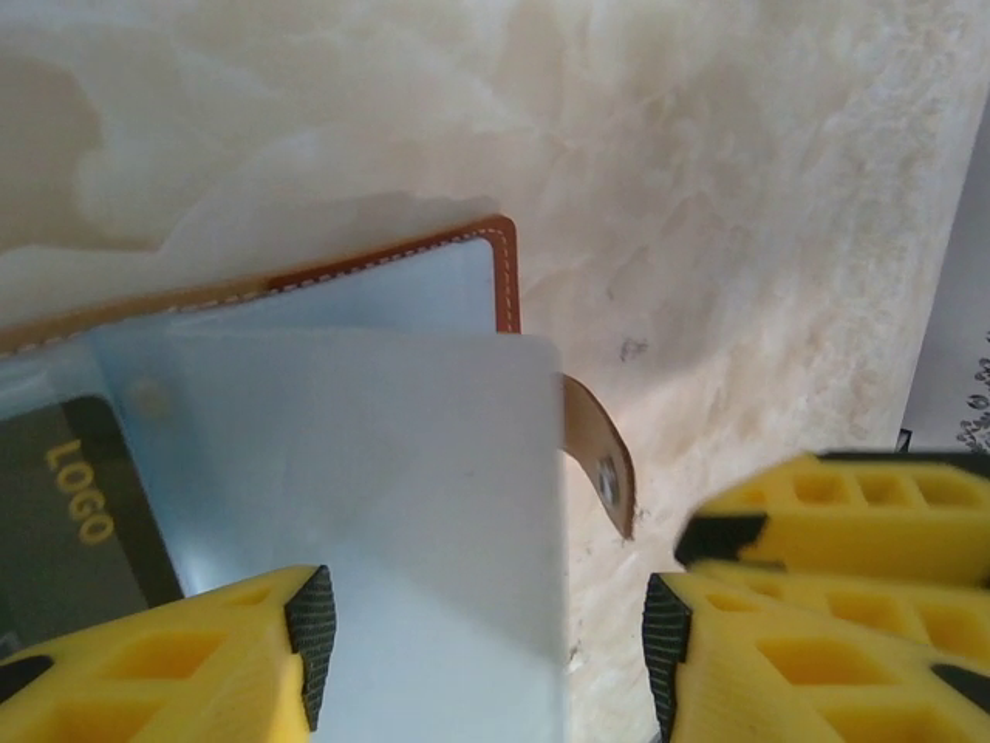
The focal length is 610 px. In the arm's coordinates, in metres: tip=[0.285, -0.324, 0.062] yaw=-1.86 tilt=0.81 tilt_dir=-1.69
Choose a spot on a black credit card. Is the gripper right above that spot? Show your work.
Black credit card: at (70, 511)
Where the gripper would land: (330, 494)
Offset right in the image ≈ -0.044 m
Offset up in the image ≈ 0.019 m (measured parallel to the ground, though from here the point appears below the landing spot)
Image right, in the arm's axes = (cos(yaw), sin(yaw)) = (cos(-1.86), sin(-1.86)) = (-0.285, -0.958)
Image up, in the arm's axes = (-sin(yaw), cos(yaw)) = (0.958, -0.285)
Move = offset right · image right + offset up · image up = -0.044 · (-0.285, -0.958) + 0.019 · (0.958, -0.285) = (0.031, 0.037) m
Target = tip + move = (0.285, -0.324) + (0.031, 0.037) = (0.316, -0.287) m
Length of the move = √(0.031² + 0.037²) = 0.048 m
Lined up (within 0.02 m)? 0.048 ≥ 0.02, so no
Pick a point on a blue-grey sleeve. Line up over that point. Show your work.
Blue-grey sleeve: at (387, 465)
Where the gripper would land: (330, 494)
Offset right in the image ≈ 0.024 m
Offset up in the image ≈ -0.007 m (measured parallel to the ground, though from here the point appears above the landing spot)
Image right, in the arm's axes = (cos(yaw), sin(yaw)) = (cos(-1.86), sin(-1.86)) = (-0.285, -0.958)
Image up, in the arm's axes = (-sin(yaw), cos(yaw)) = (0.958, -0.285)
Move = offset right · image right + offset up · image up = 0.024 · (-0.285, -0.958) + (-0.007) · (0.958, -0.285) = (-0.014, -0.021) m
Target = tip + move = (0.285, -0.324) + (-0.014, -0.021) = (0.271, -0.345) m
Length of the move = √((-0.014)² + (-0.021)²) = 0.025 m
Already lined up (within 0.02 m)? 0.025 ≥ 0.02, so no
